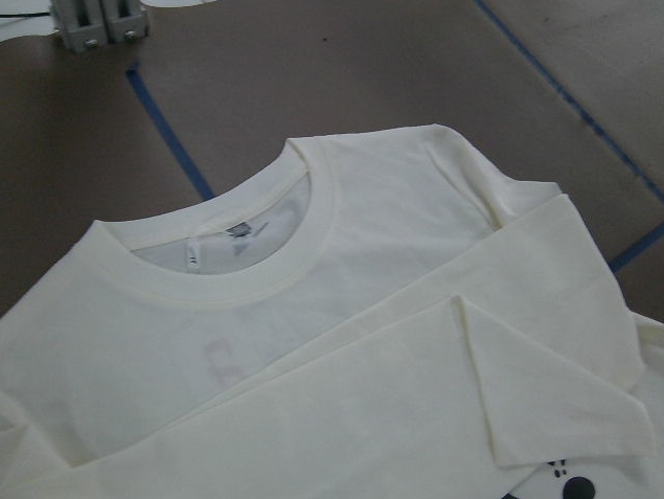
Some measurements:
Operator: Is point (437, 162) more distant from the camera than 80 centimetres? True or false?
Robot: false
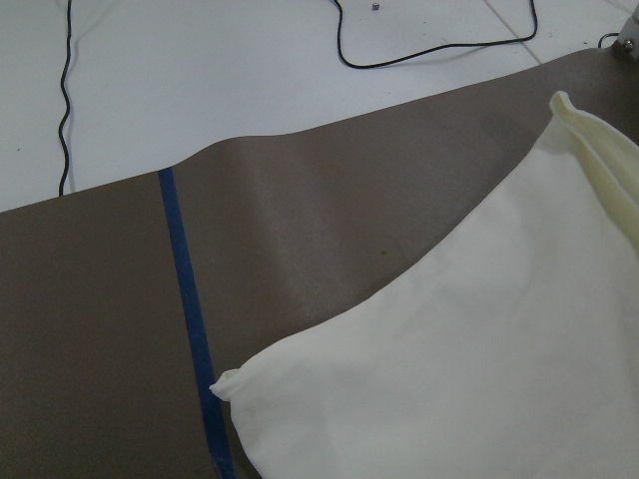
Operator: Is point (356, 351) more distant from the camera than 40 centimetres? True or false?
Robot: false
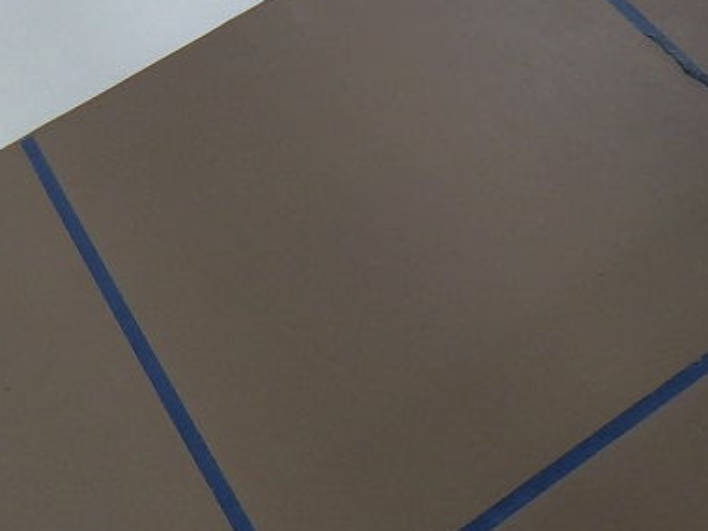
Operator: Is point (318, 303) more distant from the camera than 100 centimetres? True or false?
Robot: false
